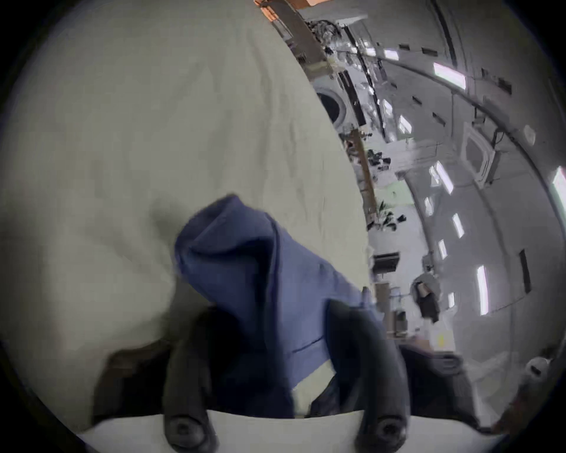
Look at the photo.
The surface at 427,237 and the surface at 394,290 are three hundred twenty-one centimetres apart.
In this image, the depth of the surface at 427,237 is roughly six hundred forty-four centimetres.
The camera sees the surface at 388,156 at a depth of five hundred fifty-five centimetres.
Along the camera's viewing axis, the surface at 394,290 is six hundred ninety-four centimetres out.
Measured from the camera, the farther of the surface at 408,260 and the surface at 391,245 is the surface at 408,260.
The camera's distance to the surface at 416,173 comes out to six hundred eighty-six centimetres.
